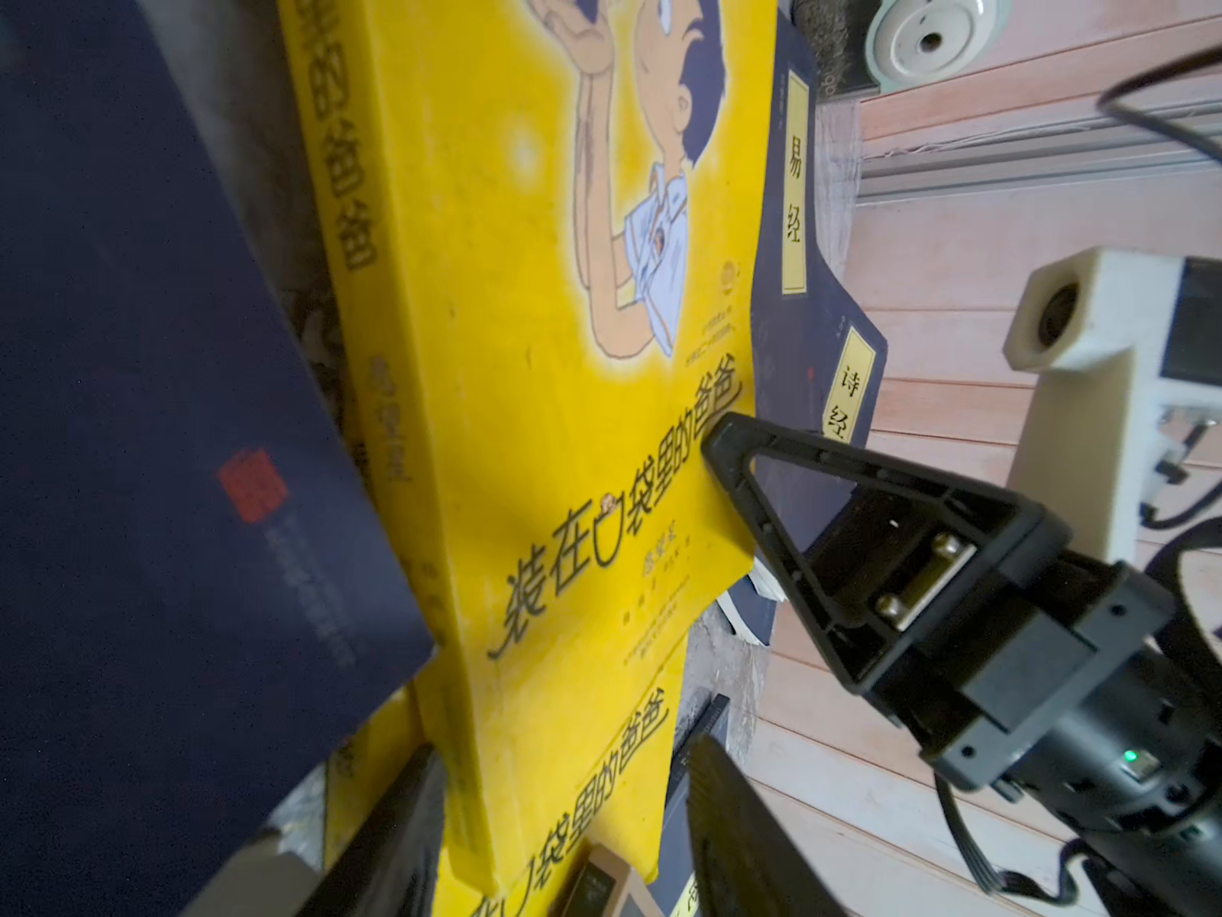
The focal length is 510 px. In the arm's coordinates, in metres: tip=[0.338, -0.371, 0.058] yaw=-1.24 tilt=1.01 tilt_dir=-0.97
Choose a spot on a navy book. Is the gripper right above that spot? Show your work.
Navy book: at (134, 619)
Spot straight below the gripper: (521, 735)
Offset right in the picture ≈ -0.052 m
Offset up in the picture ≈ 0.045 m
Picture right, in the arm's axes = (cos(yaw), sin(yaw)) = (cos(-1.24), sin(-1.24)) = (0.325, -0.946)
Picture up, in the arm's axes = (-sin(yaw), cos(yaw)) = (0.946, 0.325)
Move = offset right × picture right + offset up × picture up = -0.052 × (0.325, -0.946) + 0.045 × (0.946, 0.325) = (0.026, 0.064) m
Target = tip + move = (0.338, -0.371) + (0.026, 0.064) = (0.364, -0.307) m
Length of the move = √(0.026² + 0.064²) = 0.069 m
Lined up (within 0.02 m)? 0.069 ≥ 0.02, so no
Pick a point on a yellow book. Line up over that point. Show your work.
Yellow book: at (537, 144)
Spot straight below the gripper: (521, 735)
Offset right in the picture ≈ 0.003 m
Offset up in the picture ≈ 0.097 m
Picture right, in the arm's axes = (cos(yaw), sin(yaw)) = (cos(-1.24), sin(-1.24)) = (0.325, -0.946)
Picture up, in the arm's axes = (-sin(yaw), cos(yaw)) = (0.946, 0.325)
Move = offset right × picture right + offset up × picture up = 0.003 × (0.325, -0.946) + 0.097 × (0.946, 0.325) = (0.093, 0.029) m
Target = tip + move = (0.338, -0.371) + (0.093, 0.029) = (0.431, -0.342) m
Length of the move = √(0.093² + 0.029²) = 0.097 m
Lined up to begin with (within 0.02 m)? 0.097 ≥ 0.02, so no
